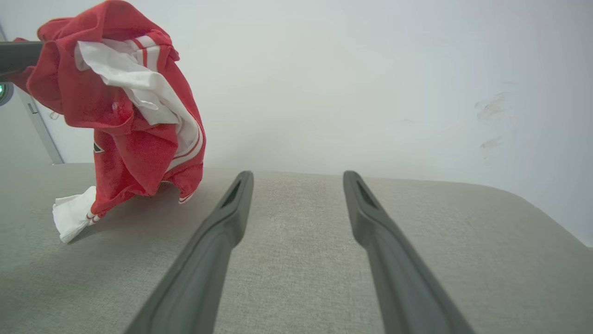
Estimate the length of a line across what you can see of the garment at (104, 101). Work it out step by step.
True size ≈ 17.9 cm
Endpoints: (76, 16), (136, 194)
Apparent size = sqrt((136 - 76)^2 + (194 - 16)^2) = 188 px
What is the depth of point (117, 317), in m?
0.20
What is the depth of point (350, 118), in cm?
57.4
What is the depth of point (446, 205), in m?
0.35
